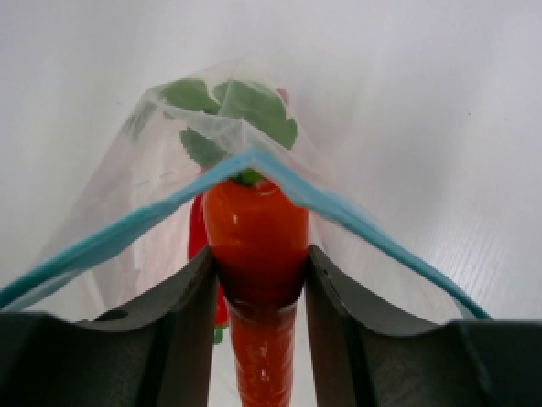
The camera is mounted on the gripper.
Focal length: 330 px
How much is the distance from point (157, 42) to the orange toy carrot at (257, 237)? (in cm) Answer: 24.5 centimetres.
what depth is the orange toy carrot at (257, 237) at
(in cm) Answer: 11.3 centimetres.
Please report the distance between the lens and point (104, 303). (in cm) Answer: 30.4 centimetres.
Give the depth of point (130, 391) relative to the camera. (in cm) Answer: 4.0 centimetres.
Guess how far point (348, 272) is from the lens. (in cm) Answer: 25.1 centimetres.
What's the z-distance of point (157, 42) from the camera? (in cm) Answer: 28.3 centimetres.
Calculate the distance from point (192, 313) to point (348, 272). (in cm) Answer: 19.3 centimetres.
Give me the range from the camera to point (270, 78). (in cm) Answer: 26.0 centimetres.
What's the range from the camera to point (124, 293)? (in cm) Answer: 29.9 centimetres.
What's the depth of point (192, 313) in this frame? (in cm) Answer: 7.6 centimetres.
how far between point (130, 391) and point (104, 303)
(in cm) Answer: 30.5 centimetres.
